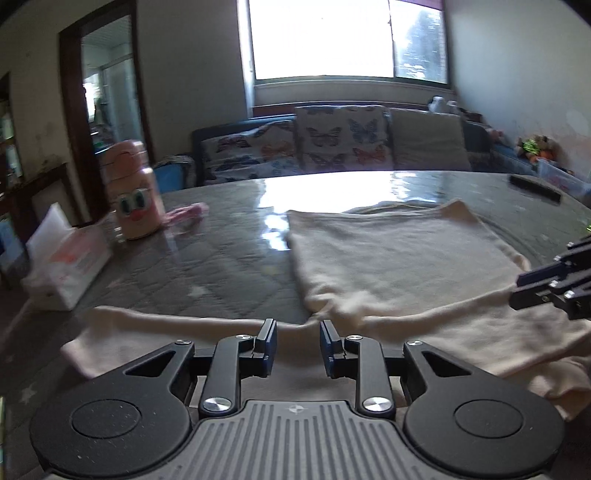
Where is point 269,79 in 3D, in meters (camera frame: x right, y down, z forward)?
(-0.281, -1.728, 2.219)

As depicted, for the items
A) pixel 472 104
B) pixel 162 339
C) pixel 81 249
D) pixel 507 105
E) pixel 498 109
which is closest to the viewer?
pixel 162 339

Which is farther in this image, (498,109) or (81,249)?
(498,109)

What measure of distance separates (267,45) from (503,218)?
2.689 m

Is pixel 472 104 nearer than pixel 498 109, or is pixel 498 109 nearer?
pixel 498 109

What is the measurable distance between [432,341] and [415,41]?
319.1cm

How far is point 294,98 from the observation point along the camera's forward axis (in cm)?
221.9

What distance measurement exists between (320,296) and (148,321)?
158 mm

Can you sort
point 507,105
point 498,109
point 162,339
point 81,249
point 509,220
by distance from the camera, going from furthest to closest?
point 498,109
point 507,105
point 509,220
point 81,249
point 162,339

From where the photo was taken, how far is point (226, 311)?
0.244m

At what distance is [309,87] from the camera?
7.167 feet

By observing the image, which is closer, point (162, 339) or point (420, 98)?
point (162, 339)

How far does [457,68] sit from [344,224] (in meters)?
3.026

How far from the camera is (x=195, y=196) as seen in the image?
0.524 meters

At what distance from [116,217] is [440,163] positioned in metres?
1.922

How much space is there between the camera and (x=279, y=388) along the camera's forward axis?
17.2 centimetres

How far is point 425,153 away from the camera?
5.478 ft

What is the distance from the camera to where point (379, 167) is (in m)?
1.696

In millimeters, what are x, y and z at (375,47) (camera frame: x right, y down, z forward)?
(783, -2143, 2083)

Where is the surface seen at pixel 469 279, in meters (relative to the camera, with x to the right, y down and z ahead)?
(0.183, 0.021, 0.253)

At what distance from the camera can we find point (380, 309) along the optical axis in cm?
22.7

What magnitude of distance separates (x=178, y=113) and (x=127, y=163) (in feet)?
5.843

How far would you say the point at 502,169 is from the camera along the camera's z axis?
1601 mm
